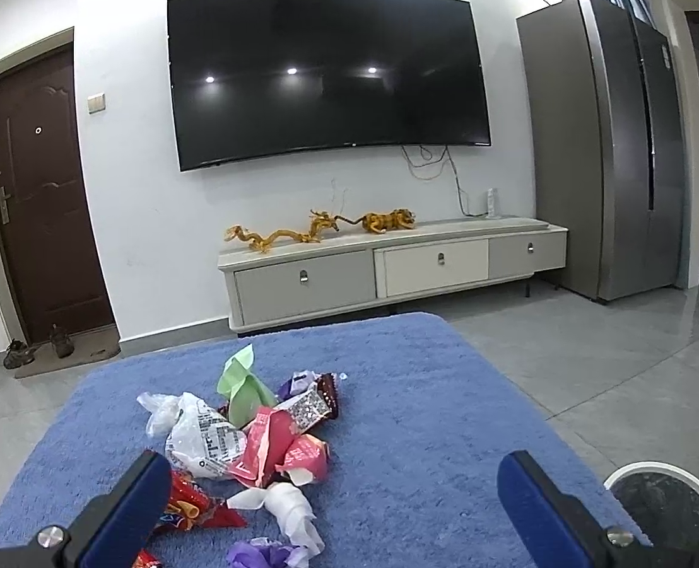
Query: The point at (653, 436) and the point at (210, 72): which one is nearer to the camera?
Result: point at (653, 436)
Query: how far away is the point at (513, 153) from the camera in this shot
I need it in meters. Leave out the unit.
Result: 2.08
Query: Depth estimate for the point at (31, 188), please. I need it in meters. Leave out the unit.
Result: 1.78
